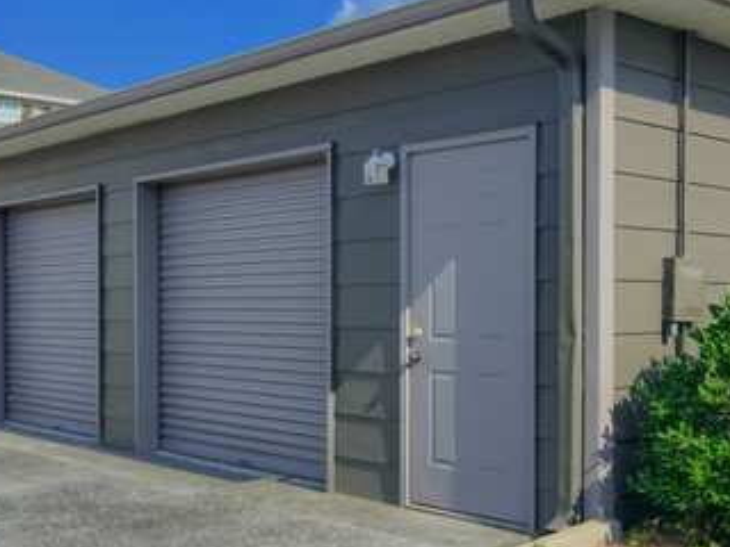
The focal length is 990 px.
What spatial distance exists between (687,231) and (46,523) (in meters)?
3.84

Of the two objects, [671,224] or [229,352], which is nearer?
[671,224]

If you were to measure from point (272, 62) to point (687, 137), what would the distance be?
8.14 feet

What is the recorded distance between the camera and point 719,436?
4.18 meters

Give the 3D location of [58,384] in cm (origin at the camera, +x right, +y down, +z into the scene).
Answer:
(-286, 104, 944)

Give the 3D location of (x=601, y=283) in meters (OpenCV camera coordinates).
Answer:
(1.12, 0.05, 4.67)

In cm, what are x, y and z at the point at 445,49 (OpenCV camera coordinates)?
(45, -122, 545)

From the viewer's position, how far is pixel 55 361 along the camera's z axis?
9.47m

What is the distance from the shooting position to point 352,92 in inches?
238

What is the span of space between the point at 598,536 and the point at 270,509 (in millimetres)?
2120

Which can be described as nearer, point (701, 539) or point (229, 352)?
point (701, 539)

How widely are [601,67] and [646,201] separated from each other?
713mm

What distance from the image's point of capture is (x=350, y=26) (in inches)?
211

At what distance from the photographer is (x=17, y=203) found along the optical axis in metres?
9.78

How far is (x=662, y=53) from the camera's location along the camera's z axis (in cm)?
501

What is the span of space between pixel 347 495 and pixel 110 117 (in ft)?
11.9

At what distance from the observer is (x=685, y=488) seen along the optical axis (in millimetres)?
4153

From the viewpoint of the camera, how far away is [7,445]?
8611 millimetres

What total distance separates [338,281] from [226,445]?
79.9 inches

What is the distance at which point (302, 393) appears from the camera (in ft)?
22.1

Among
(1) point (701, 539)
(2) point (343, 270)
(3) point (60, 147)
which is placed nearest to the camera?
(1) point (701, 539)

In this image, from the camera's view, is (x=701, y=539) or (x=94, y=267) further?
(x=94, y=267)

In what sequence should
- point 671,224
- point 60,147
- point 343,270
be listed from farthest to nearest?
point 60,147 → point 343,270 → point 671,224
